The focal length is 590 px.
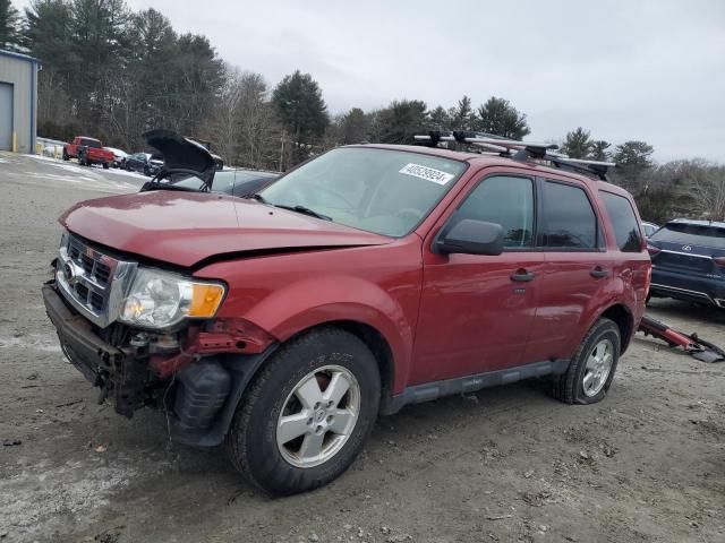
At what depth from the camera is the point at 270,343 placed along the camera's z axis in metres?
2.71

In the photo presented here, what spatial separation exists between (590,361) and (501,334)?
60.6 inches

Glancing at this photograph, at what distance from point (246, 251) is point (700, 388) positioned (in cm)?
529

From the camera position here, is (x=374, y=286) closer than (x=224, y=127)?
Yes

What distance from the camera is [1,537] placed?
248 cm

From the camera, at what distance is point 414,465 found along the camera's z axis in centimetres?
356

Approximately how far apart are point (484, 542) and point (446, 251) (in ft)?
4.99

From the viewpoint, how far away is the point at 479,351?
3.81 metres

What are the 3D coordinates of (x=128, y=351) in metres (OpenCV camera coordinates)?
(-1.02, 0.35, 2.57)

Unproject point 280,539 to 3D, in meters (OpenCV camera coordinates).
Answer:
(-0.38, 1.22, 2.70)

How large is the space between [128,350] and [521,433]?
2.86 meters

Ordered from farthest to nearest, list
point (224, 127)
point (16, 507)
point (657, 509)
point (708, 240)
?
point (224, 127), point (708, 240), point (657, 509), point (16, 507)

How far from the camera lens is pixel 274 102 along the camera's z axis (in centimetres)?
5731

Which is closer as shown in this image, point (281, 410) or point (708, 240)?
point (281, 410)

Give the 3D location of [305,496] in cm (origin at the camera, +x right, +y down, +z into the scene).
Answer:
(-30, 116, 306)

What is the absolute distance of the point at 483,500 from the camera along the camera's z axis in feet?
10.7

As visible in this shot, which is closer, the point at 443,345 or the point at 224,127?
the point at 443,345

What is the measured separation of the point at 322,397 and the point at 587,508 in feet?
5.42

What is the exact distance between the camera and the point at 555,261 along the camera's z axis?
4219 mm

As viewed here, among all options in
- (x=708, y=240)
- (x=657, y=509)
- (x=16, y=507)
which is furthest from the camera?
(x=708, y=240)

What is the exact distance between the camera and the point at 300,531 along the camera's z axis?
2779 mm

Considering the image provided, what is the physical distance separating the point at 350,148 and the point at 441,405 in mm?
2090

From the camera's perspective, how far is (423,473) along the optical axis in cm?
348
